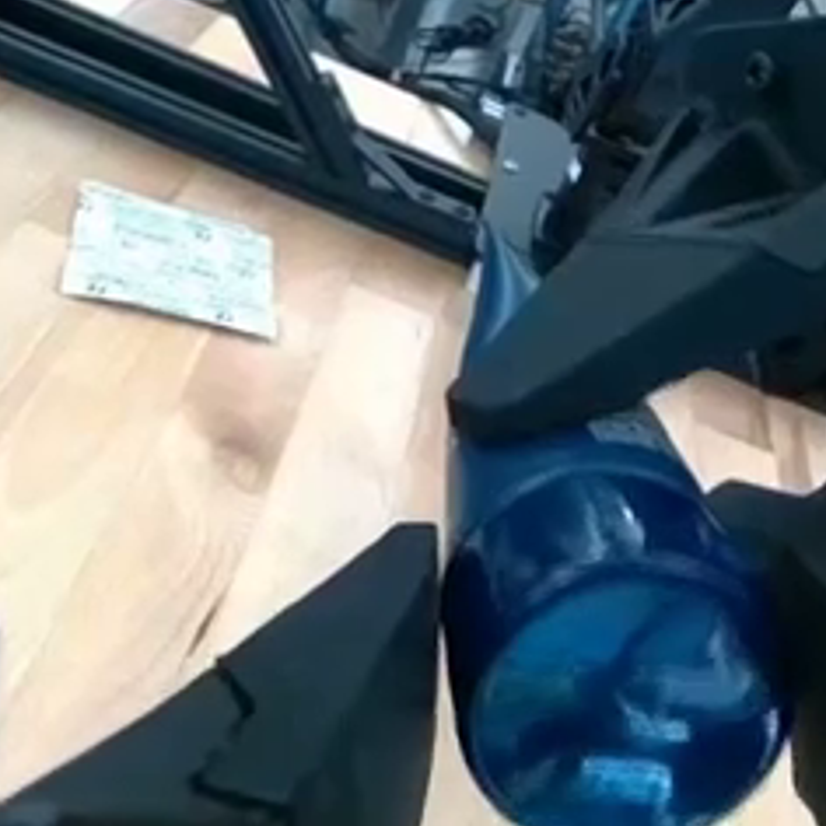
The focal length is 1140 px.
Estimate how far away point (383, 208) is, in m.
0.601
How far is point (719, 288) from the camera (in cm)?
12.4
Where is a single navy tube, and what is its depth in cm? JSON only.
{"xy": [589, 621], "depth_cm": 9.0}
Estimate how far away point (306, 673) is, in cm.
7.3
